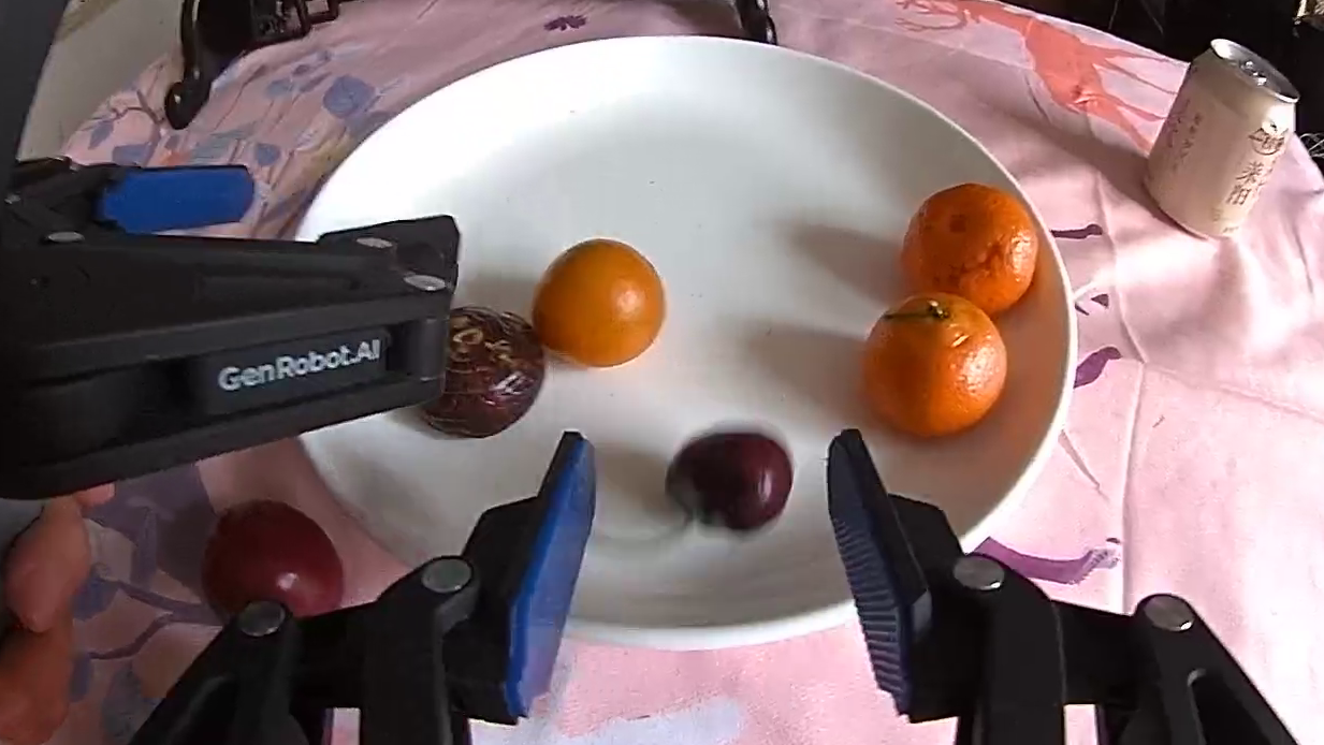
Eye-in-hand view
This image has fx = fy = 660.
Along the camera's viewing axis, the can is 23.4 cm out.
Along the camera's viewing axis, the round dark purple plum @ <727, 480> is 14.6 cm out.
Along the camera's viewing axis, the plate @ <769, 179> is 26.7 cm out.
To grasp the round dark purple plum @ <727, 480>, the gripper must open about 3.0 cm.
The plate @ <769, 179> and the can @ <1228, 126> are 22.3 cm apart.
